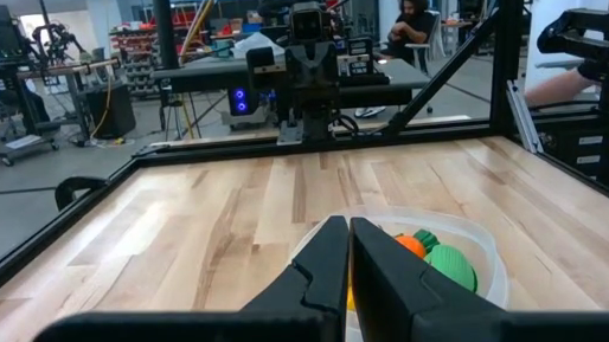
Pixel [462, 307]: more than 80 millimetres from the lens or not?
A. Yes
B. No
B
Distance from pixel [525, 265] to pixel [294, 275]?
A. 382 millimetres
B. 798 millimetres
A
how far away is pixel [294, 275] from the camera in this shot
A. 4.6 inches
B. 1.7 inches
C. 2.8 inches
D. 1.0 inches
C
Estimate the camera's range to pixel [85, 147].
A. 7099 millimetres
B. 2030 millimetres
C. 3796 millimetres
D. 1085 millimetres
C
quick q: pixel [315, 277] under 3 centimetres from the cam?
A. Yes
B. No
B
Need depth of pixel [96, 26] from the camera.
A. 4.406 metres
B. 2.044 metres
A
